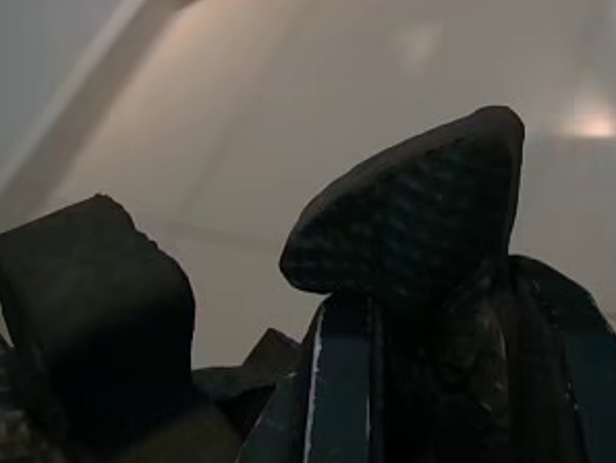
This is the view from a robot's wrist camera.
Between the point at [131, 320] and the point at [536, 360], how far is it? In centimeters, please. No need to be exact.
6 centimeters
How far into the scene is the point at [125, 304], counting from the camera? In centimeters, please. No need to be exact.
12 centimeters
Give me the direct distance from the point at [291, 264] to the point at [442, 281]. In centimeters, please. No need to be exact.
2 centimeters
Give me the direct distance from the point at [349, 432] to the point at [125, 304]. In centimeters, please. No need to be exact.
5 centimeters
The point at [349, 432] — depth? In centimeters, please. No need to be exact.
8 centimeters
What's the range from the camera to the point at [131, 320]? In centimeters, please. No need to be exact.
12 centimeters
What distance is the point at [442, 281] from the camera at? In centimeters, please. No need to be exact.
10 centimeters
